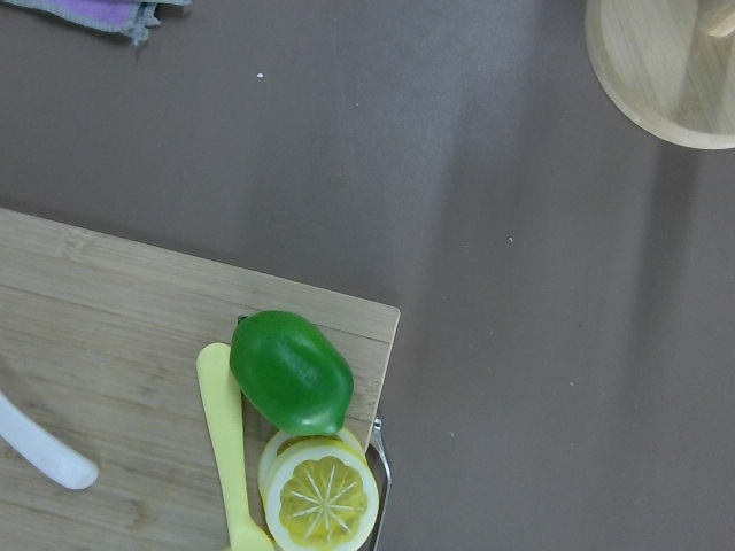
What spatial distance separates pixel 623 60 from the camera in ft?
1.04

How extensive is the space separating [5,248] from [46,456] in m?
0.12

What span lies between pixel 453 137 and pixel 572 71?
86mm

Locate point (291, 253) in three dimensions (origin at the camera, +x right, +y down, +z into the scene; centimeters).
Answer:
(-4.6, -1.2, 31.4)

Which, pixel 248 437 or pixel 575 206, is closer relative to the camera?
pixel 248 437

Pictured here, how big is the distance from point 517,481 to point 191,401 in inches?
7.45

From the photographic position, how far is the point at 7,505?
0.28 m

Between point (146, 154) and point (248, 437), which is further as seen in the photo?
point (146, 154)

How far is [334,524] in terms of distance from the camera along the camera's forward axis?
0.27 meters

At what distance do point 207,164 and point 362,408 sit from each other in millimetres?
169

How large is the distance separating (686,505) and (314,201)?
0.28 metres

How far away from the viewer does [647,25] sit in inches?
12.57

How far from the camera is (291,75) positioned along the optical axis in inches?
12.77

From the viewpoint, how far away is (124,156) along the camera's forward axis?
31.7cm

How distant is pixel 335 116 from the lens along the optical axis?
0.32 meters

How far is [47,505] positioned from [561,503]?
284 mm

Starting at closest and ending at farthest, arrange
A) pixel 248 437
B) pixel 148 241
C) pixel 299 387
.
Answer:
pixel 299 387 < pixel 248 437 < pixel 148 241

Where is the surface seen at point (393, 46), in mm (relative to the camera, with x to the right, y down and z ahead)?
(15, -140, 327)

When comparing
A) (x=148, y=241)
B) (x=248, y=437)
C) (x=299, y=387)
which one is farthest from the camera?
(x=148, y=241)

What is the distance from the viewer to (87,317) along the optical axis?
295mm

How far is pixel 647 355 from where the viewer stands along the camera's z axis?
0.31m

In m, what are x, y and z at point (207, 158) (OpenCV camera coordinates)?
(-0.097, -0.069, 0.318)

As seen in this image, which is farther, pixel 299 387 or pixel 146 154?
pixel 146 154
